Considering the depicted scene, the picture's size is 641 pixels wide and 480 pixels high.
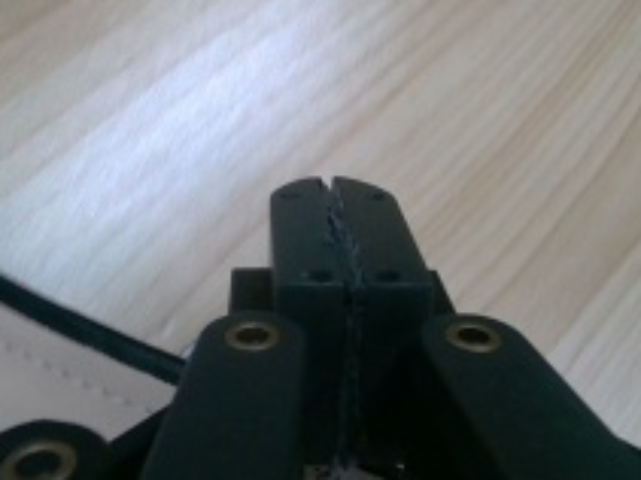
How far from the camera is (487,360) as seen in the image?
0.247ft

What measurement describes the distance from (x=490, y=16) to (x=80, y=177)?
0.112 metres

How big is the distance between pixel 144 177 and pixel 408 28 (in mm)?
77

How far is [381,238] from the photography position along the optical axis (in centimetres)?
9.7

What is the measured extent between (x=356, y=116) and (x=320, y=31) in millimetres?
23

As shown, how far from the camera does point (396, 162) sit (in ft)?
0.506

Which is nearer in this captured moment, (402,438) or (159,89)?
(402,438)

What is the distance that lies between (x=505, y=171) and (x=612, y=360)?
0.051 m

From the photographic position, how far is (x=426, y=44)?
166 millimetres

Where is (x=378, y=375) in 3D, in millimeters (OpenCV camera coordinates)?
(7, 18, 88)

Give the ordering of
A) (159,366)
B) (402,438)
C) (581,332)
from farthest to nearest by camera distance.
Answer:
(581,332) → (159,366) → (402,438)

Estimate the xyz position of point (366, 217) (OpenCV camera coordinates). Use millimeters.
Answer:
(7, -4, 103)

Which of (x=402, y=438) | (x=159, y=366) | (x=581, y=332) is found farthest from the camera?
(x=581, y=332)

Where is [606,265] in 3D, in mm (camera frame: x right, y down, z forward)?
(69, 6, 164)

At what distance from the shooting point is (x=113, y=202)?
13.2 centimetres

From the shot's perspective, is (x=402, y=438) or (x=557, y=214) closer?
(x=402, y=438)

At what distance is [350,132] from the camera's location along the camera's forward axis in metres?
0.153

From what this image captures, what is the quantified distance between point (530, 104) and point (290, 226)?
0.096 m

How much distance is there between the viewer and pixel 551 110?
17.2cm

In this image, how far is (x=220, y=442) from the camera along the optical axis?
0.199ft

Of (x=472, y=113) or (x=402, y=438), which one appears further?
(x=472, y=113)

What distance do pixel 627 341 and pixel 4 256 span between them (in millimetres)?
140

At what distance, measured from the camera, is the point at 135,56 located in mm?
142
